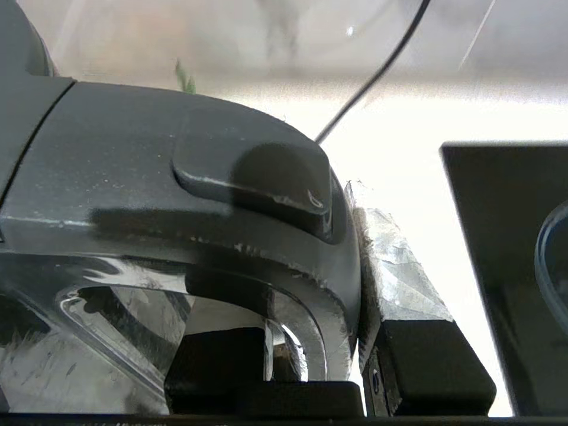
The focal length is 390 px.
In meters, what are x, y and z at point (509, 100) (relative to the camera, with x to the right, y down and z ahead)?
(0.285, -0.142, 0.493)

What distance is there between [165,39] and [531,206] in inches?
17.30

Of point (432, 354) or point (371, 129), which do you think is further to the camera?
point (371, 129)

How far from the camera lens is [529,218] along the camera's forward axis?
0.419 metres

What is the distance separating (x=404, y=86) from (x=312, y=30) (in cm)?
14.1

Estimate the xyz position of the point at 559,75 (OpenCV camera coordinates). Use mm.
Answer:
(336, -168, 477)

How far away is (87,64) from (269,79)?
21.3 cm

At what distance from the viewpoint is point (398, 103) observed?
1.611 feet

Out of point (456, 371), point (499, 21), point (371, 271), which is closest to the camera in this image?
point (456, 371)

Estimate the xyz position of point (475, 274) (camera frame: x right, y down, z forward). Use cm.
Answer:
(19.2, 6.2, 38.8)

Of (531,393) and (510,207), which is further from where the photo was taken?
(510,207)

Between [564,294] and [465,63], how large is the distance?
0.274 m

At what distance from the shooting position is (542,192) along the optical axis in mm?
436

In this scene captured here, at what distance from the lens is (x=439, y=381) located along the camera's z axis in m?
0.068

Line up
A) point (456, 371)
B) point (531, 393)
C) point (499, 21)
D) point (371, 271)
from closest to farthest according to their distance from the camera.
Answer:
point (456, 371) < point (371, 271) < point (531, 393) < point (499, 21)

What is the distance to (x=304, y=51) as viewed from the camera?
1.434ft

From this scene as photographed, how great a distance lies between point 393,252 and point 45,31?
0.461 m

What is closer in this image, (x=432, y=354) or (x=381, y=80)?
(x=432, y=354)

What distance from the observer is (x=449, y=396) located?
0.217 feet

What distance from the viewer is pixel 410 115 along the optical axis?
0.496 meters

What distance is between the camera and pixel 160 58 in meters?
0.436

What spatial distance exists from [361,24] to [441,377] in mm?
416

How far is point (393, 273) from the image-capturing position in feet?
0.292
